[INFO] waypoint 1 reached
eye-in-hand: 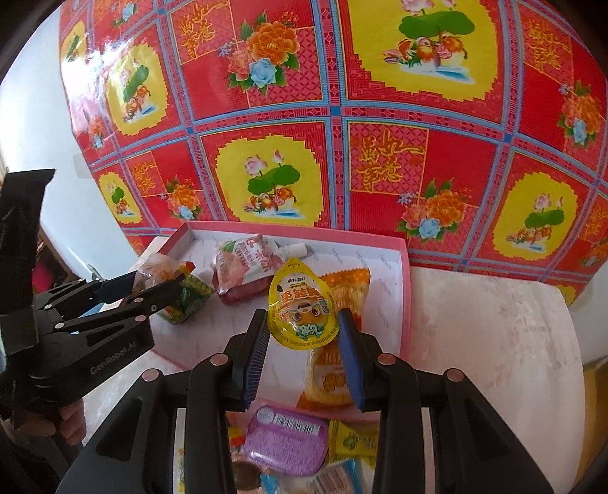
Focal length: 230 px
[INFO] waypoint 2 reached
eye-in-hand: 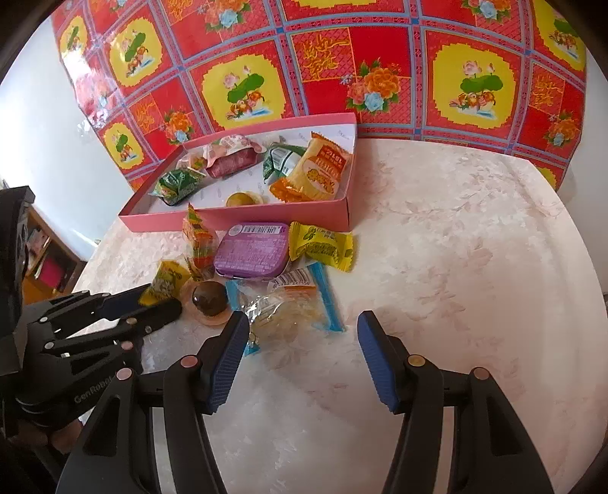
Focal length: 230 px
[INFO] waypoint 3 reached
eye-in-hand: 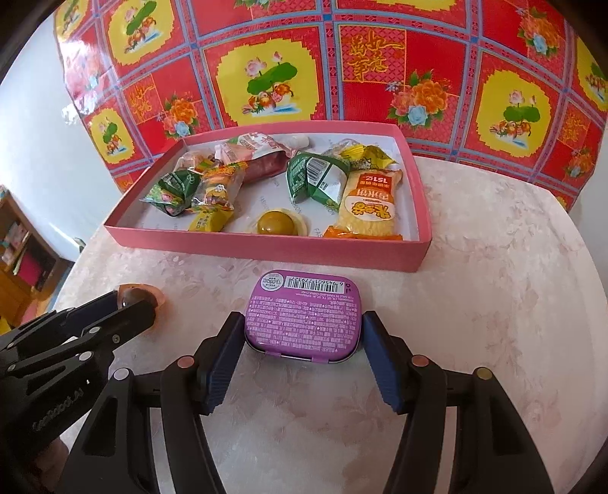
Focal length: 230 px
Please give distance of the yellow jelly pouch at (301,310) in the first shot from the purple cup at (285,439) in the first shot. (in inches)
3.8 inches.
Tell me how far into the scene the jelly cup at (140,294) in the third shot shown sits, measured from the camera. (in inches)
5.0 inches.
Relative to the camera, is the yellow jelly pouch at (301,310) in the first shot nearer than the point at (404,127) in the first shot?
Yes.
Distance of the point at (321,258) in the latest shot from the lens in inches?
5.6 inches.
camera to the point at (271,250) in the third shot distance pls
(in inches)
5.7 inches.
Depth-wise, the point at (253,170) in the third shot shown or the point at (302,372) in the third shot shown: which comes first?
The point at (302,372) in the third shot shown.
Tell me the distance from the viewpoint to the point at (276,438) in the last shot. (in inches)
3.6 inches.
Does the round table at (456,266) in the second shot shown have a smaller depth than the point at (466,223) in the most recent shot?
Yes.
